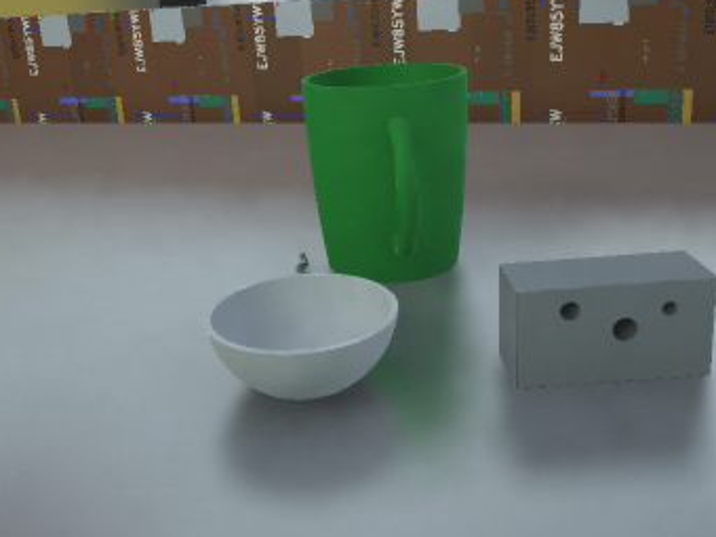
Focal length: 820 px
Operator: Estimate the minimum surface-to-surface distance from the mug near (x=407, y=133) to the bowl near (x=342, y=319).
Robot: 1.6 inches
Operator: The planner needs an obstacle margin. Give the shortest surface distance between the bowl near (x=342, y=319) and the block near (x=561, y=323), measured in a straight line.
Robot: 1.8 inches
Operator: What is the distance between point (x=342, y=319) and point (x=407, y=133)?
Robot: 3.8 inches
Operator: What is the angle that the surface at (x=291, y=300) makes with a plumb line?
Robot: 21°
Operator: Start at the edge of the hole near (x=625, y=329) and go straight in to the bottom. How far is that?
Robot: 0.6 inches
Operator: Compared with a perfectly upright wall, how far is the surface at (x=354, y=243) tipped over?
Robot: 7°
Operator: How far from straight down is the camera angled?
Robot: 69°
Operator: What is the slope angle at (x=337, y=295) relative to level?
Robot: 72°
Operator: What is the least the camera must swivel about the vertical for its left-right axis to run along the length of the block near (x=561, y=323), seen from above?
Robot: 3°
